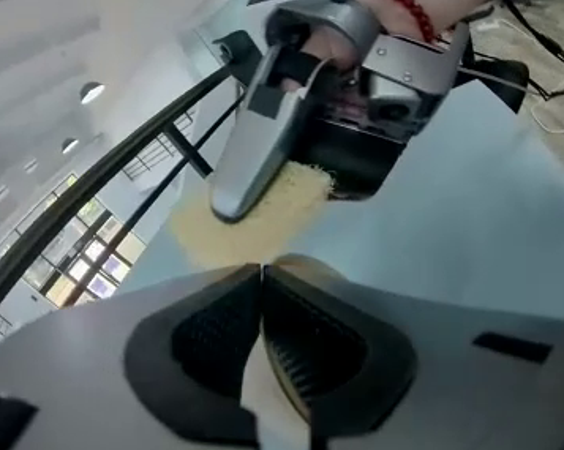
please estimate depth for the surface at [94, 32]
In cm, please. 279 cm
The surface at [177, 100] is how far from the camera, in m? 0.91 m
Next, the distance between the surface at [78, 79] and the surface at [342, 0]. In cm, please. 643 cm
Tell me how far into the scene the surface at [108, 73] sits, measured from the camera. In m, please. 3.69 m
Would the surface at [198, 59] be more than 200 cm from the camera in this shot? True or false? true
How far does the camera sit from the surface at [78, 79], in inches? 140 in
